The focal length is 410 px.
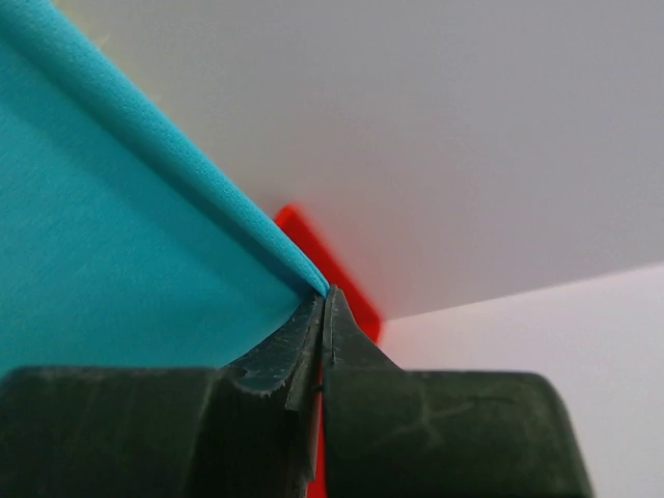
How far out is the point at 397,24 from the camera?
432 mm

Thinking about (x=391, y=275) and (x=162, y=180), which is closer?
(x=162, y=180)

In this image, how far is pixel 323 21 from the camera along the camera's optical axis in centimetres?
45.1

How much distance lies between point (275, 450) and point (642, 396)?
0.500 metres

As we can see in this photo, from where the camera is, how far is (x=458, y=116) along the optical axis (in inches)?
18.83

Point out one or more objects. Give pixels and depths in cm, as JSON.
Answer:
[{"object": "cloth", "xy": [104, 249], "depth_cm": 11.7}, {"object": "red strip", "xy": [332, 270], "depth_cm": 68.3}]

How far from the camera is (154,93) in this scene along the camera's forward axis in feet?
1.862

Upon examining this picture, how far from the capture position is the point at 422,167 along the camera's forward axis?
1.750 feet

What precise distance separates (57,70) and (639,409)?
0.531 meters

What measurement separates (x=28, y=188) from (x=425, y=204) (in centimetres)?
51.0

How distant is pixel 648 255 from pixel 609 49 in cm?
26.9

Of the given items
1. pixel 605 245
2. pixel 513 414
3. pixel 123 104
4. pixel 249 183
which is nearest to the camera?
pixel 513 414

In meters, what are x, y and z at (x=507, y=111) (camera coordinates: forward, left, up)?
(0.459, -0.190, 0.153)

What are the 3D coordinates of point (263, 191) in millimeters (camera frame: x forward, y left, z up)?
(631, 119, 86)

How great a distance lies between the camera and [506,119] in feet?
1.525

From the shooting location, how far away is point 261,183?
0.622m

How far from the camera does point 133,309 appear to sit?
131mm

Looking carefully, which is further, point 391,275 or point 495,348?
point 391,275
